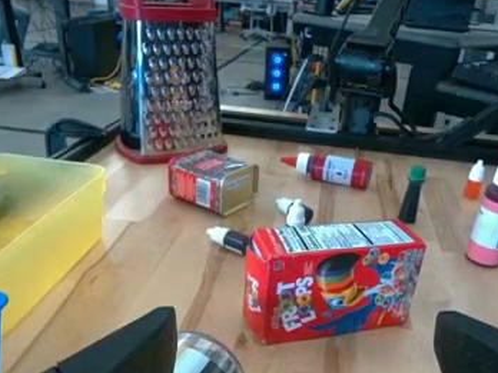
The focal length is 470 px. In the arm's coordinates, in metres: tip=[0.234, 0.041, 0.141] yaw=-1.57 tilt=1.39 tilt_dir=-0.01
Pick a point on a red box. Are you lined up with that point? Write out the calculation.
Red box: pixel (334, 277)
Going straight down, the gripper lands: below the picture
Gap right in the picture ≈ 0.040 m
Gap up in the picture ≈ 0.163 m
Picture right, in the arm's axes = (cos(yaw), sin(yaw)) = (cos(-1.57), sin(-1.57)) = (0.001, -1.000)
Picture up, in the arm's axes = (-sin(yaw), cos(yaw)) = (1.000, 0.001)
Move = gap right × picture right + gap up × picture up = 0.040 × (0.001, -1.000) + 0.163 × (1.000, 0.001) = (0.163, -0.040) m
Goal = tip + move = (0.234, 0.041) + (0.163, -0.040) = (0.397, 0.001) m
Length of the move = √(0.163² + (-0.040)²) = 0.168 m
Lined up (within 0.02 m)? 0.168 ≥ 0.02, so no
